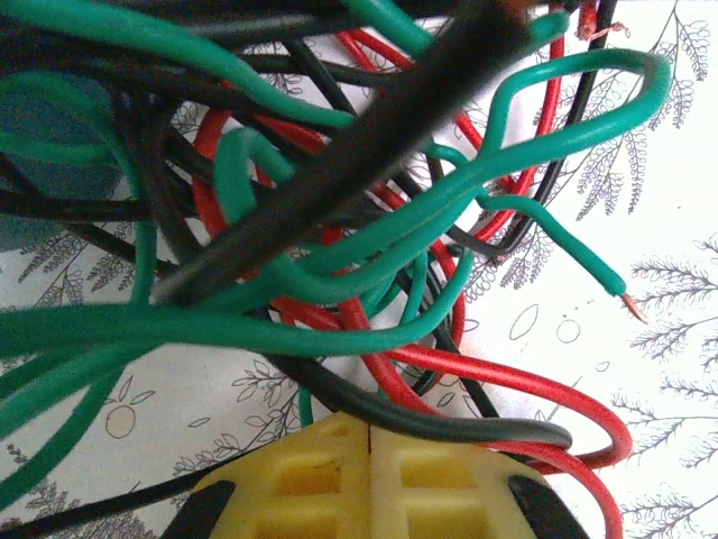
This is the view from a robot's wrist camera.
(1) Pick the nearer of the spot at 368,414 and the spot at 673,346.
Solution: spot at 368,414
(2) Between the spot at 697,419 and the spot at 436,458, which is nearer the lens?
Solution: spot at 436,458
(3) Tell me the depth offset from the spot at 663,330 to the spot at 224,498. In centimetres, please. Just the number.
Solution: -5.0
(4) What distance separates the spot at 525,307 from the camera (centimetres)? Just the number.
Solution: 11.3
